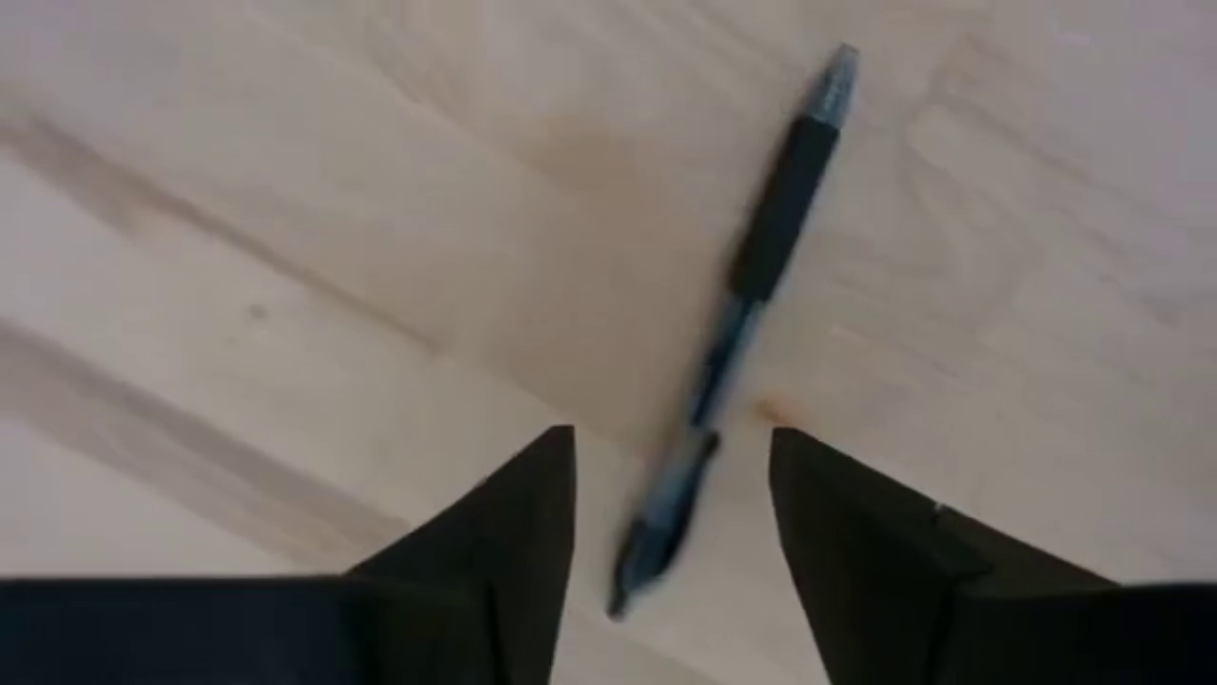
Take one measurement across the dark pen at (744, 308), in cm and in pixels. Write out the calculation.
Physical span ≈ 16.8 cm
Edge pixels: (620, 617), (850, 47)
Apparent span = √((850 - 620)² + (617 - 47)²) = 615 px
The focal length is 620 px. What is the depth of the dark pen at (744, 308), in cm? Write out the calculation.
Distance from the camera = focal length · physical span / apparent span = 620 · 16.8 / 615 = 16.9 cm
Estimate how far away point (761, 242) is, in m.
0.151
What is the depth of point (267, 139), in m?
0.150
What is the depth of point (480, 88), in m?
0.147
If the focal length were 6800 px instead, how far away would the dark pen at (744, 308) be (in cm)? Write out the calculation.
Distance from the camera = focal length · physical span / apparent span = 6800 · 16.8 / 615 = 185.8 cm
